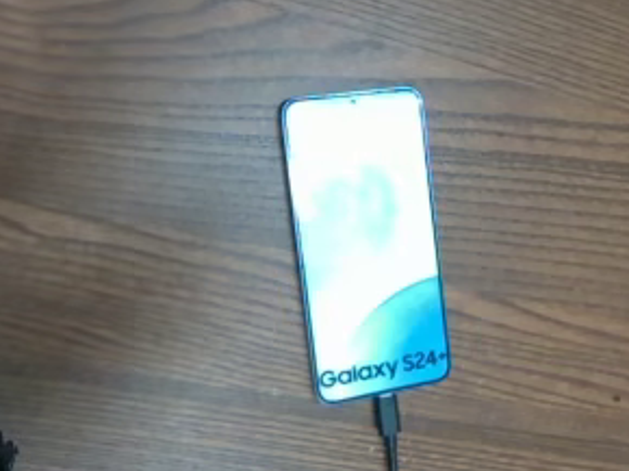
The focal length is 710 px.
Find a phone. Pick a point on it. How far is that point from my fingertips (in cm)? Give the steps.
Where the fingertips would meet: pixel (337, 446), depth ≈ 9.5 cm
Phone: pixel (354, 131), depth ≈ 36.0 cm
Forward = object depth − fingertip depth = 36.0 − 9.5 = 26.5 cm
Right of the fingertips ≈ 0.6 cm
Down from the fingertips ≈ -6.7 cm
Distance = √(forward² + right² + down²) = √(26.5² + 0.6² + (-6.7)²) = 27.3 cm
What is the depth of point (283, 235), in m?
0.361
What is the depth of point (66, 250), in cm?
33.3
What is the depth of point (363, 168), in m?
0.362
